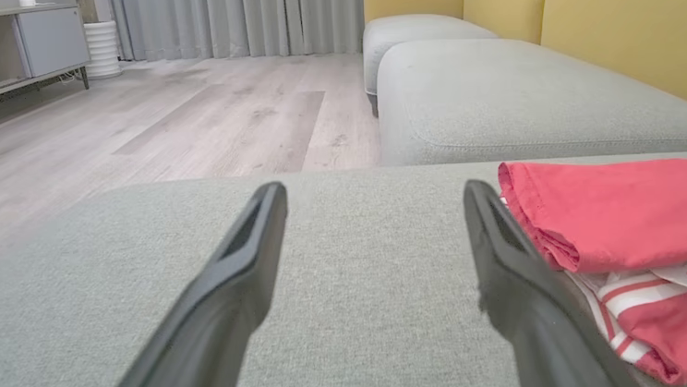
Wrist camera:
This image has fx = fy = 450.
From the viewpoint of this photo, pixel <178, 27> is 357.9 centimetres away.
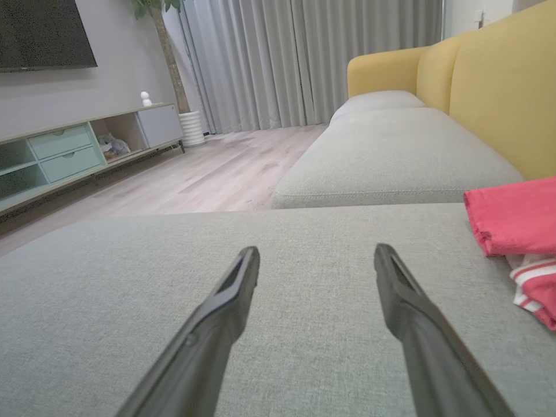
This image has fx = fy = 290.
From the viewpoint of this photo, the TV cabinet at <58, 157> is 198.4 centimetres away.
